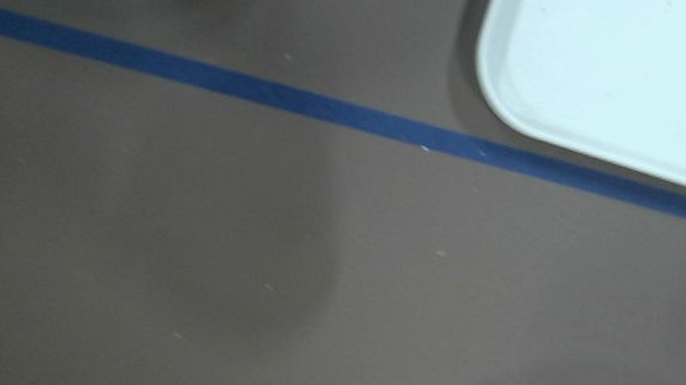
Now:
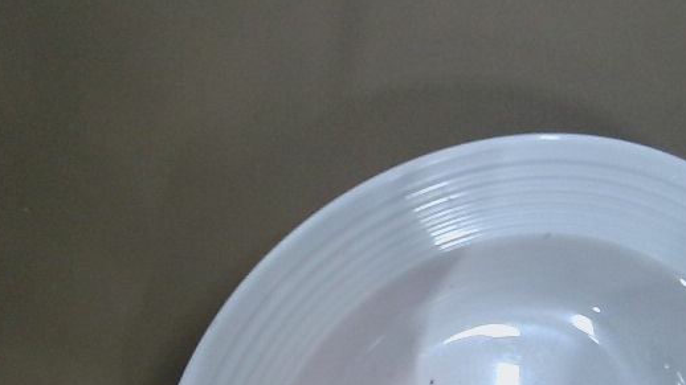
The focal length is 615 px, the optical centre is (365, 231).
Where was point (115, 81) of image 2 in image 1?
out of view
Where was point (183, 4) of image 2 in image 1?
[399, 343]
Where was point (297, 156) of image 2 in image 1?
out of view
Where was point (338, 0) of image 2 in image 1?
[503, 344]
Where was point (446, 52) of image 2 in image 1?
[574, 382]
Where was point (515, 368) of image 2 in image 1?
out of view
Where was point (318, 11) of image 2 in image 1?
[489, 351]
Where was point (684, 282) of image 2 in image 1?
out of view
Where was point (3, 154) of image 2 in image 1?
out of view
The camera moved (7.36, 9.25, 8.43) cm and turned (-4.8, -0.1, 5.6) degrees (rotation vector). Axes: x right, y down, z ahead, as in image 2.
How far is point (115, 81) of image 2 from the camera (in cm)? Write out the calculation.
Match in image 1: out of view, so can't triangulate
Depth by eye ≈ 18.5 cm
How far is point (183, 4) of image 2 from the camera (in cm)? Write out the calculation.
Match in image 1: (399, 343)
Lens distortion: small
Corrected for the turn = (399, 343) rotated by (4.8, 0.1, -5.6) degrees = (408, 287)
Shift in y = 287 - 4 = 283 px
Pixels from centre = 287 - 231 = 56 px
Depth = (focal length · move down - pixels from centre · move ahead) / shift = (615 · 9.25 - 56 · 8.43) / 283 = (5688.75 - 472.08) / 283 = 5216.67 / 283 = 18.4 cm
